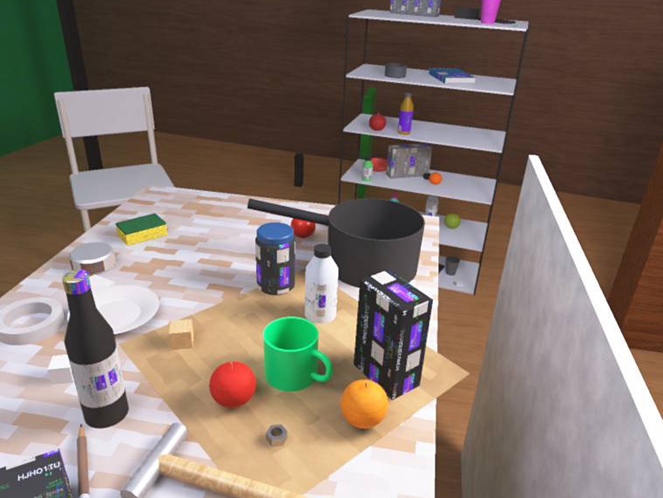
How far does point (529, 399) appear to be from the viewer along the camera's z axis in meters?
1.008

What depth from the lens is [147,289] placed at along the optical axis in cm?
102.0

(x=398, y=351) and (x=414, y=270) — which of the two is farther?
(x=414, y=270)

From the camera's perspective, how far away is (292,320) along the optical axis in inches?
33.70

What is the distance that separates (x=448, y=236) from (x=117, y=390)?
2130mm

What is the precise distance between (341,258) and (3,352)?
23.98 inches

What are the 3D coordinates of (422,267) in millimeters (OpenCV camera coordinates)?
(200, 40, 1166)

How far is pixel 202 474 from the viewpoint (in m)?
0.658

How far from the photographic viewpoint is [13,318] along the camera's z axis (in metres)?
0.947

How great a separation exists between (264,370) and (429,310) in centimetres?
27.9

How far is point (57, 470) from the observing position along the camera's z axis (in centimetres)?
60.7

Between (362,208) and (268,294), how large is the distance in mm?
304

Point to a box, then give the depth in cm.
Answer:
(391, 332), 76.7 cm

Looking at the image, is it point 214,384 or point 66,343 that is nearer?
point 66,343

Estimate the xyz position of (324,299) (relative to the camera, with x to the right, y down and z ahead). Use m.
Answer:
(-0.012, 0.090, 0.950)

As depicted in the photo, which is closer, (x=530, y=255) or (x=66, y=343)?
(x=66, y=343)

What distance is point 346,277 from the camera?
1.088 m

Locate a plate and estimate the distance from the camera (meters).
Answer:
[125, 306], 0.992 meters

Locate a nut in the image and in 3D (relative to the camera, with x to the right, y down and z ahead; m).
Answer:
(276, 431), at (-0.076, 0.254, 0.744)

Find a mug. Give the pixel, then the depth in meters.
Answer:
(293,363), 0.794 meters

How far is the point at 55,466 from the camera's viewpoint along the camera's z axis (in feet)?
2.008
